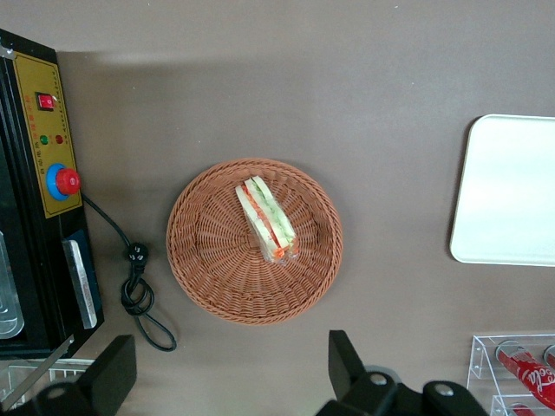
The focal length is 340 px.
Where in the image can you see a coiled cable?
(139, 286)

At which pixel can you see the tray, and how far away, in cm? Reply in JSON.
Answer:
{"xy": [512, 191], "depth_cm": 59.6}

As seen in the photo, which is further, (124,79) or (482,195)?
(482,195)

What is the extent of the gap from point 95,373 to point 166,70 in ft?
1.773

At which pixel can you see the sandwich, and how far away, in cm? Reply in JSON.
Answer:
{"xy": [267, 218], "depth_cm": 50.7}

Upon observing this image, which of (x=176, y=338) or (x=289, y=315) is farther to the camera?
(x=176, y=338)

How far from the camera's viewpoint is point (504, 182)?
59.3cm

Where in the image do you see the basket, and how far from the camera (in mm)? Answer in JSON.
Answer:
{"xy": [216, 277], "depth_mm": 615}

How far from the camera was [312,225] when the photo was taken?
1.949 ft

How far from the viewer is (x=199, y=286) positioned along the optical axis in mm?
594

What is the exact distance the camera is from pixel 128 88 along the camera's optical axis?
0.557 m

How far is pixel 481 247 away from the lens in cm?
61.9

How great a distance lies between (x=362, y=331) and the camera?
0.658 metres

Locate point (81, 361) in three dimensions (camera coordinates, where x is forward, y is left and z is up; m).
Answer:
(0.664, 0.395, -0.298)

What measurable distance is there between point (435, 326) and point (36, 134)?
0.755m

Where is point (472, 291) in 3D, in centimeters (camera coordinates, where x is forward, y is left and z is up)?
(64.0, -36.8, -15.2)

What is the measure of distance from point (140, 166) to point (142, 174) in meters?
0.014

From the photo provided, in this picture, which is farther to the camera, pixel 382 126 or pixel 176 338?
pixel 176 338

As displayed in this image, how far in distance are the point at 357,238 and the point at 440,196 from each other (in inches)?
6.53

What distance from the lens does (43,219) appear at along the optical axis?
48.3cm

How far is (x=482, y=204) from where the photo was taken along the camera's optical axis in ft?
1.972
